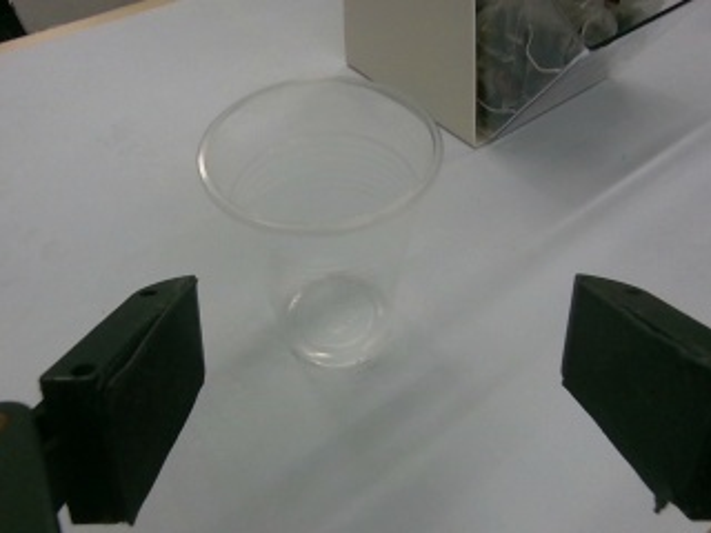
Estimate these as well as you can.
> Camera distance of the two-tier box at (454, 67) (mm)? Leave out the unit.
261
> Does the point at (296, 138) lie beyond 300 millimetres of the camera?
No
> Depth-wise, the point at (98, 245) or the point at (352, 345): which comes first?
point at (352, 345)
